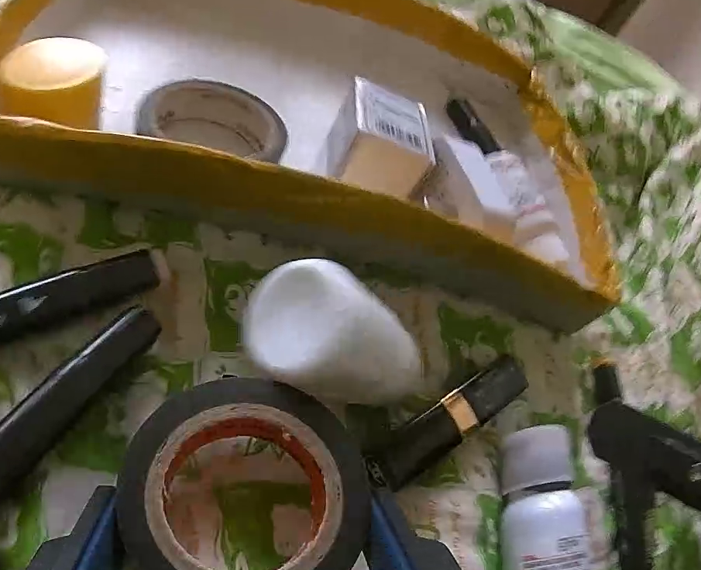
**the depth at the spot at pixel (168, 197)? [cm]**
15.1 centimetres

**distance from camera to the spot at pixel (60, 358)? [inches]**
4.5 inches

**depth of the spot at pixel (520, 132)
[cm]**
30.3 centimetres

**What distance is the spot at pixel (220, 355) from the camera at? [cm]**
14.4 centimetres

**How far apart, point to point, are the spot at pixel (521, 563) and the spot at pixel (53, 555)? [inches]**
5.7 inches

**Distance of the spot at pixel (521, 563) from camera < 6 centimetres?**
Nope

